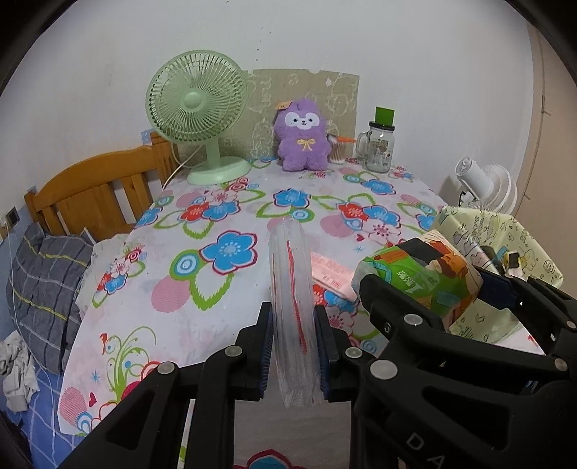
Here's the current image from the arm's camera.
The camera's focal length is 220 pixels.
Could you estimate how far pixel column 315, row 298 is from the camera in cm? 24.4 cm
Camera distance of the pink flat packet seen at column 330, row 269 in cm? 26.5 cm
Check which of pixel column 256, row 114 and the floral tablecloth seen at column 216, row 224 is farther from the camera. pixel column 256, row 114
Estimate the true distance between pixel column 195, row 220 and the floral tablecloth seen at column 216, row 224. (in cm) 4.9 cm
